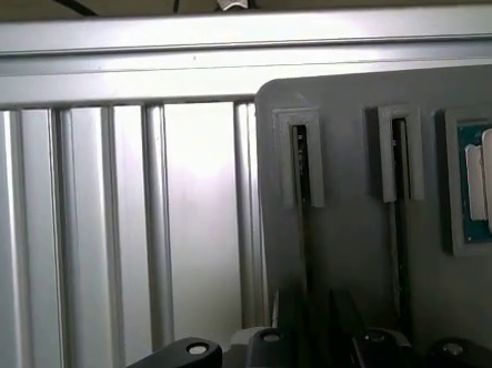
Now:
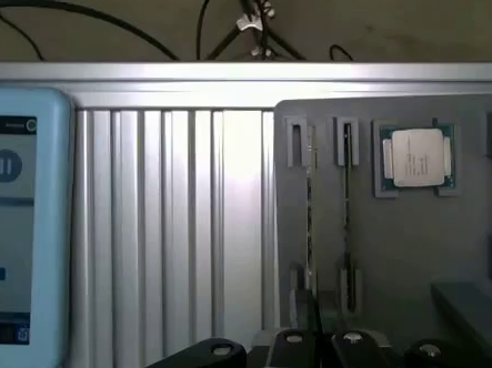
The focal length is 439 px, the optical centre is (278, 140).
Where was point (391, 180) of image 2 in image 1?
[483, 223]
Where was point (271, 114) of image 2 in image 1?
[252, 108]
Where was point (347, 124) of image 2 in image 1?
[398, 121]
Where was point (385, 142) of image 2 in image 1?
[470, 152]
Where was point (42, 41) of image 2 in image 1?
hidden
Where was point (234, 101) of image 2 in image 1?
[186, 86]
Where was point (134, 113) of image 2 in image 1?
[5, 114]
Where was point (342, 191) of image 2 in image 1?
[389, 245]
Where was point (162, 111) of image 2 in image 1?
[54, 109]
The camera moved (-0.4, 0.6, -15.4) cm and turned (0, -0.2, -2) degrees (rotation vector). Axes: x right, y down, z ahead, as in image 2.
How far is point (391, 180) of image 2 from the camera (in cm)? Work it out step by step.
Same point in image 1: (483, 223)
Lens distortion: small
With the camera's turn undone = (483, 223) rotated by (0, 0.2, 2) degrees = (482, 230)
Shift in x = 482 − 391 = 91 px
Pixels from centre = 482 − 278 = 204 px
Depth = (focal length × move right − pixels from centre × move ahead) / shift = (439 × (-0.4) − 204 × (-15.4)) / 91 = (-175.6 − (-3141.6)) / 91 = 2966 / 91 = 32.6 cm
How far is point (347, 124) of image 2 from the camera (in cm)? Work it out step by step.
Same point in image 1: (398, 121)
Lens distortion: small
With the camera's turn undone = (398, 121) rotated by (0, 0.2, 2) degrees = (400, 125)
Shift in x = 400 − 347 = 53 px
Pixels from centre = 400 − 278 = 122 px
Depth = (focal length × move right − pixels from centre × move ahead) / shift = (439 × (-0.4) − 122 × (-15.4)) / 53 = (-175.6 − (-1878.8)) / 53 = 1703.2 / 53 = 32.1 cm
